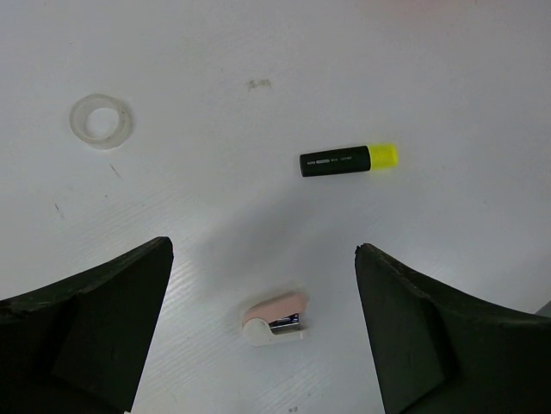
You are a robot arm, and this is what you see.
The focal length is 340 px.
Input: Could you estimate how far the point at column 294, row 395 is from the camera? Answer in inches. No need to be exact. Just the number.
Output: 13
Input: Camera-to-point at column 223, row 253 range? Answer in inches. No need to be exact. Just the number.
Output: 13
Input: In terms of distance from the camera, does the point at column 508, row 180 exceed the point at column 47, row 52?
Output: Yes.
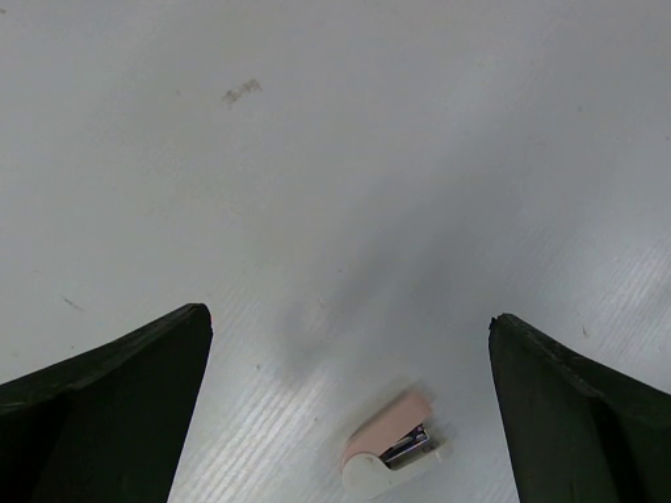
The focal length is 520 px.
Input: Could you estimate how far the point at column 120, row 221 is from the camera? Answer in inches. No need to be exact. Just the number.
Output: 13
Input: Camera-to-point at column 159, row 361 range? Answer in inches. No need to be exact. Just the number.
Output: 5
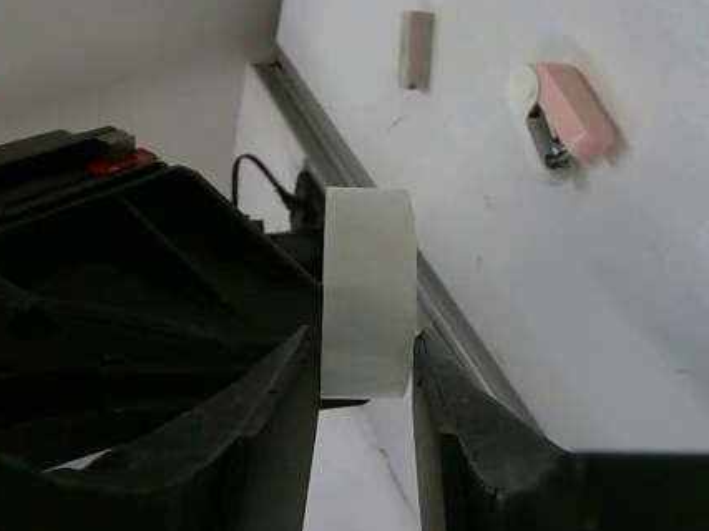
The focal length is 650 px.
Input: Could you estimate how far the point at column 485, row 199 is from the camera? Answer in inches. No need to be exact. Just the number.
Output: 17
Input: Camera-to-point at column 475, row 67 range? Answer in inches. No need to be exact. Just the number.
Output: 16
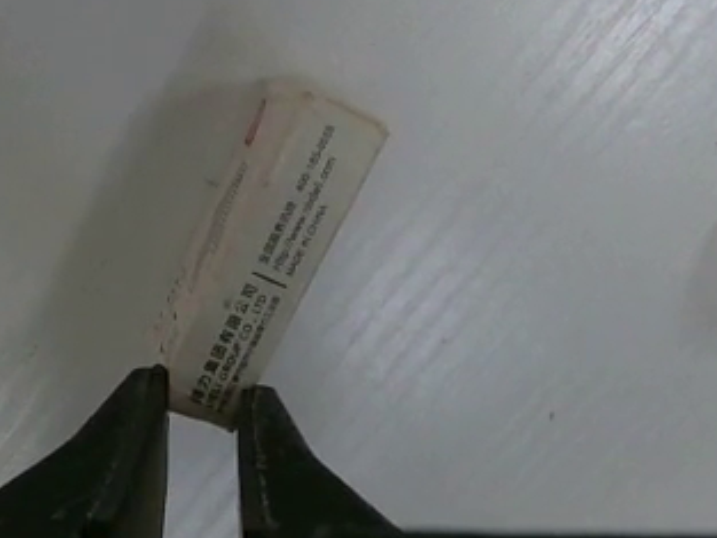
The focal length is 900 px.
Input: Could you estimate how far the point at column 452, row 491 is from the camera? Answer in inches. No need to be exact. Just the number.
Output: 8
Input: Camera-to-point at column 365, row 266 range? Answer in inches. No need to be exact. Just the number.
Output: 7
